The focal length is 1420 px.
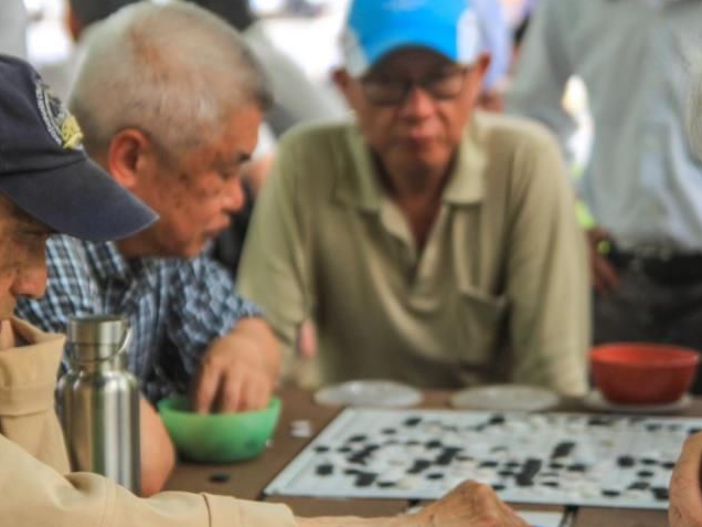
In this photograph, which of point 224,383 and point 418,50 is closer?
point 224,383

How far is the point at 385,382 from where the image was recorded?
280 centimetres

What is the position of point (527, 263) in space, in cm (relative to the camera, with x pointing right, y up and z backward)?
(39, 0, -310)

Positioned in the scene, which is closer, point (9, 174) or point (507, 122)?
point (9, 174)

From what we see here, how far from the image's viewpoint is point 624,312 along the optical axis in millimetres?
3657

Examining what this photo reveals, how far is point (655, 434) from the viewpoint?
2353 millimetres

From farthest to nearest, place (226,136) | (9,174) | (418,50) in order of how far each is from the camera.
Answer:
(418,50)
(226,136)
(9,174)

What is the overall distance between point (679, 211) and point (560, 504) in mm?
1732

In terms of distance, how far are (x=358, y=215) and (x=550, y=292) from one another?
0.46m

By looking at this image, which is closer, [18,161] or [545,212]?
[18,161]

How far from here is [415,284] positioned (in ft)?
10.3

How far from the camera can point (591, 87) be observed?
3815mm

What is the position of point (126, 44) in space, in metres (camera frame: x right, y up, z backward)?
(-0.37, 0.36, -2.33)

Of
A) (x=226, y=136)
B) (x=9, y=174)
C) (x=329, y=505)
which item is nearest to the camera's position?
(x=9, y=174)

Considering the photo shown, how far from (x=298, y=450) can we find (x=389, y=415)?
0.26 metres

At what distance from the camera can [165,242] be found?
96.7 inches

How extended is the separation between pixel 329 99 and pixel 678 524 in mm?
3758

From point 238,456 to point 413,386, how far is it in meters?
0.96

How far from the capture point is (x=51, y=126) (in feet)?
5.02

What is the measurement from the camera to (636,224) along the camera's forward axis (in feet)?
12.0

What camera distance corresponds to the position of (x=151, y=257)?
8.41 ft

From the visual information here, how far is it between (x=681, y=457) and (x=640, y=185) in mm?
1978

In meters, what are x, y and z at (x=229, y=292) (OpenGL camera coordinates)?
(-0.24, -0.06, -2.80)
